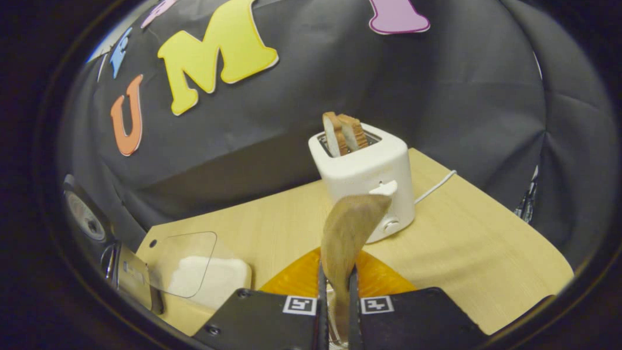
Query: Where along the depth axis is point x=412, y=72, counting from the camera, in cm? No need to be exact. Don't use digits.
Result: thirty-five centimetres
Query: What distance separates point x=285, y=152 from point x=421, y=262, in cm? No need to be exact. Don't use digits.
Result: forty centimetres
Query: Which has more distance from the camera: point x=349, y=58 or point x=402, y=122?
Result: point x=402, y=122
Query: Distance between point x=402, y=122 and point x=241, y=149 please
(Unit: cm) No need to be exact. Don't use digits.
Result: forty-two centimetres
Query: Could you check if point x=421, y=262 is closer to the camera than 40 centimetres?
Result: yes
